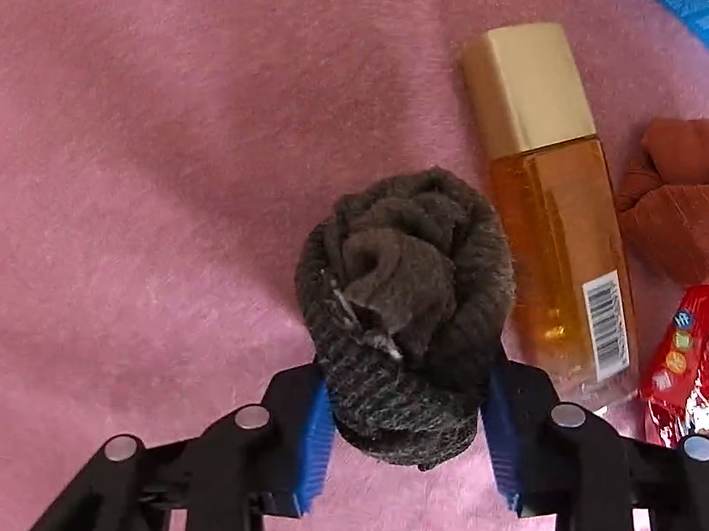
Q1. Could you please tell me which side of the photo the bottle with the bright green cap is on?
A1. The bottle is on the right side, but its cap is a pale gold colour rather than bright green.

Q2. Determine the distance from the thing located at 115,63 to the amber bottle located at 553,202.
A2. ~13 centimeters

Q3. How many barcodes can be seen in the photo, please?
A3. There is one barcode visible.

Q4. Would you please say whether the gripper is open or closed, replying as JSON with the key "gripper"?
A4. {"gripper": "closed"}

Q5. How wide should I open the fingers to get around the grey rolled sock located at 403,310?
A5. ~4 centimeters

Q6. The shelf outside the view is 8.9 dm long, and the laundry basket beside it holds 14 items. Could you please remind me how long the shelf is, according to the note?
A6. According to the note, the shelf is 8.9 dm long.

